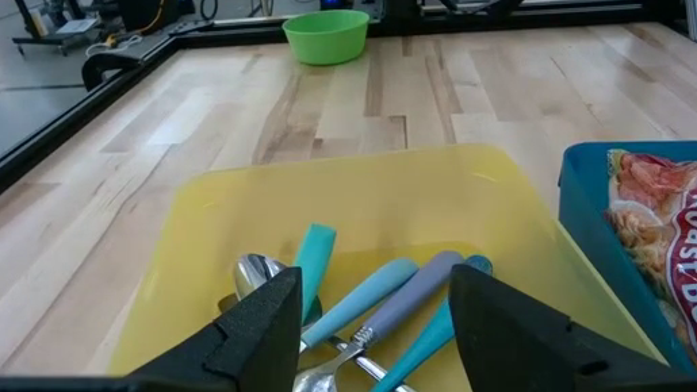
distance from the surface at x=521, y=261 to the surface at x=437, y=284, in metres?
0.046 metres
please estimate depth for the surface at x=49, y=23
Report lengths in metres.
4.062 metres
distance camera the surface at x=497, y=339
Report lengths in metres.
0.080 metres
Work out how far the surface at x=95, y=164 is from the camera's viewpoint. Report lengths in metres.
0.420 metres
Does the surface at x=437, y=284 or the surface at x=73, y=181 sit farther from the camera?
the surface at x=73, y=181
